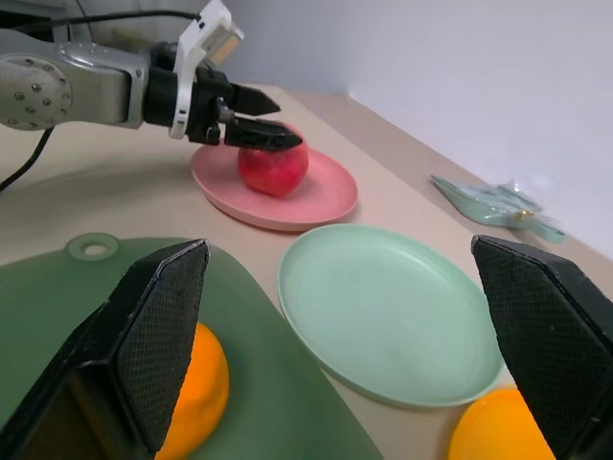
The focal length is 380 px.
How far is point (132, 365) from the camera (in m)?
0.061
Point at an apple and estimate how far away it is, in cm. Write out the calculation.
Location: (271, 172)
Edges: (240, 175), (307, 167)
Apparent span = √((307 − 240)² + (175 − 167)²) = 67 px
True span ≈ 7.5 cm
Depth = focal length × true span ÷ apparent span = 380 × 7.5 ÷ 67 = 42.5 cm
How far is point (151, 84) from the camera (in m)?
0.309
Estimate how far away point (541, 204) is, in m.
0.595
